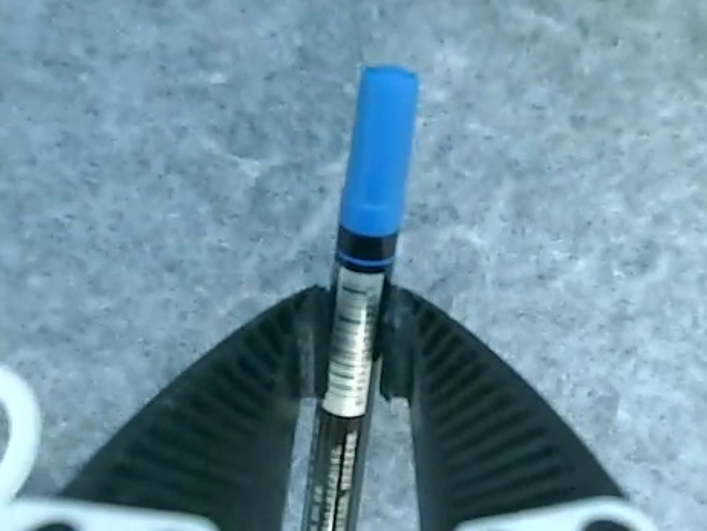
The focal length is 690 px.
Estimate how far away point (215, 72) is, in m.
0.150
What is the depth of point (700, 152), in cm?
15.0
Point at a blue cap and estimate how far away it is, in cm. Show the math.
Position in the image: (374, 193)
Edge pixels: (368, 236), (392, 66)
Apparent size = √((392 - 368)² + (236 - 66)²) = 172 px
Physical size ≈ 2.9 cm
Distance = focal length × physical size / apparent size = 690 × 2.9 / 172 = 11.6 cm
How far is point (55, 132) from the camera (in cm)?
15.5
